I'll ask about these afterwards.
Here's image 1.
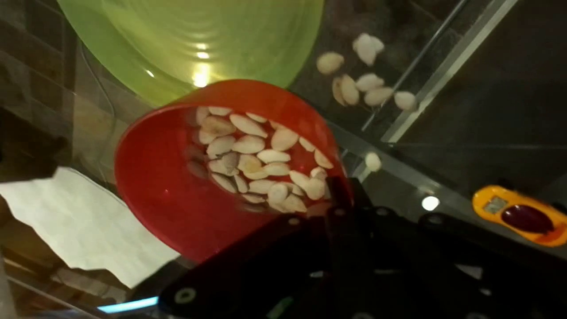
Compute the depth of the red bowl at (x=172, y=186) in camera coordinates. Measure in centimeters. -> 19.6 centimetres
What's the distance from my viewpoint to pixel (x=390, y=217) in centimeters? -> 12.4 centimetres
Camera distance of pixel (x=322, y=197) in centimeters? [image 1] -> 19.4 centimetres
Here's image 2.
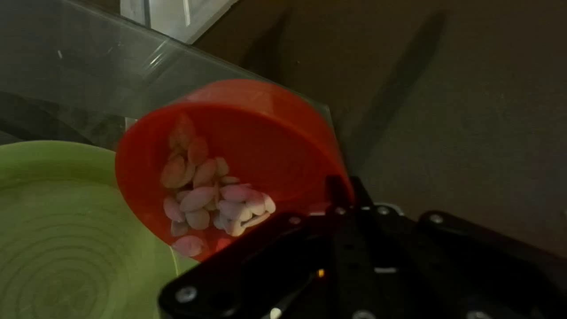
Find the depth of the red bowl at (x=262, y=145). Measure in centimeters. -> 19.3 centimetres
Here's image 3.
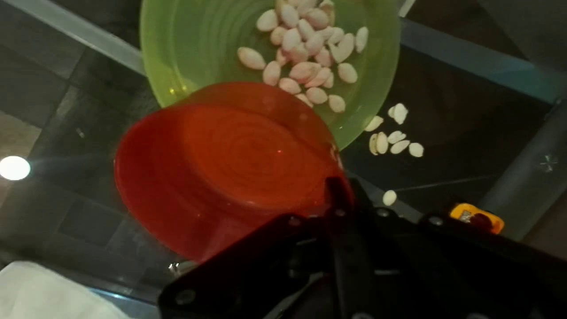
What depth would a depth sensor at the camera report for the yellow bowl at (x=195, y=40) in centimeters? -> 23.4 centimetres
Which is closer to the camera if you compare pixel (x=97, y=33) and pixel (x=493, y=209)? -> pixel (x=97, y=33)
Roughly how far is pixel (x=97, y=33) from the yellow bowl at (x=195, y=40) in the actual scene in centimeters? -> 6.4 centimetres
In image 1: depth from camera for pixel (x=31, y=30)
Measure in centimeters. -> 27.7 centimetres
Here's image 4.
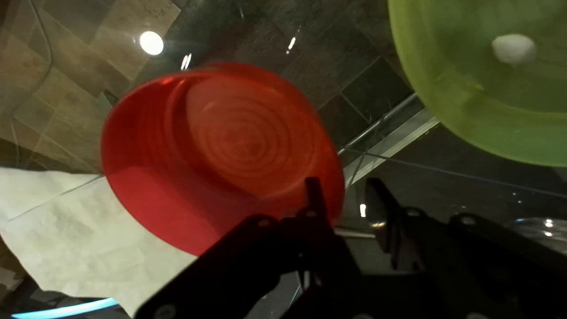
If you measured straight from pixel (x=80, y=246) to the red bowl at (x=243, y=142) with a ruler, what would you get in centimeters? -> 19.3 centimetres
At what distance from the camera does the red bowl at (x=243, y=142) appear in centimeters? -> 19.6 centimetres
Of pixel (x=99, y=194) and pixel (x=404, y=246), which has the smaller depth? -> pixel (x=404, y=246)
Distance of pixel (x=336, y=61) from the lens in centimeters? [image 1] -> 22.6 centimetres
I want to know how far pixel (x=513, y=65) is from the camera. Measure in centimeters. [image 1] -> 20.2 centimetres
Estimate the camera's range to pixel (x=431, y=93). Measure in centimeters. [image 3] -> 30.3 centimetres
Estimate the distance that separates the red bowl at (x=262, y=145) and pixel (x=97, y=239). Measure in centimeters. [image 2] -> 13.2 centimetres
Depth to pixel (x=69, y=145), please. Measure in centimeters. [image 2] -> 20.8 centimetres
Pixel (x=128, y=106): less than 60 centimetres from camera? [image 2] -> yes
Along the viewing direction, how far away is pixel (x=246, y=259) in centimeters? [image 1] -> 10.0 centimetres
